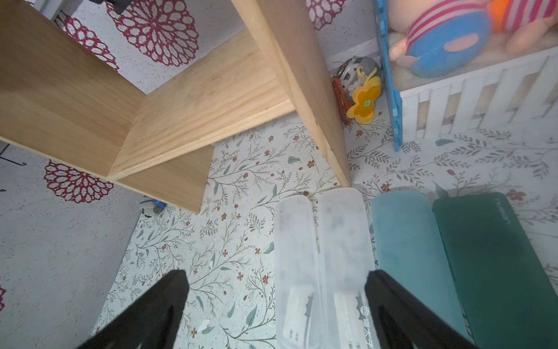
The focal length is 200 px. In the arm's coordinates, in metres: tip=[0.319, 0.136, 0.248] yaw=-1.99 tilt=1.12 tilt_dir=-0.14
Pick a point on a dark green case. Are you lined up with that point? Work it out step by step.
Dark green case: at (506, 295)
Spot straight below the gripper: (362, 299)
Offset right in the picture: about 0.144 m
Offset up in the picture: about 0.003 m
Picture right, in the arm's axes = (cos(yaw), sin(yaw)) = (cos(-1.99), sin(-1.99)) = (-0.407, -0.913)
Picture up, in the arm's axes = (-sin(yaw), cos(yaw)) = (0.913, -0.407)
Move = offset right * picture right + offset up * picture up = 0.144 * (-0.407, -0.913) + 0.003 * (0.913, -0.407) = (-0.056, -0.133) m
Target = tip + move = (0.319, 0.136) + (-0.056, -0.133) = (0.263, 0.003) m
Length of the move = sqrt((-0.056)^2 + (-0.133)^2) = 0.144 m
Lined up (within 0.02 m)? 0.144 >= 0.02, so no
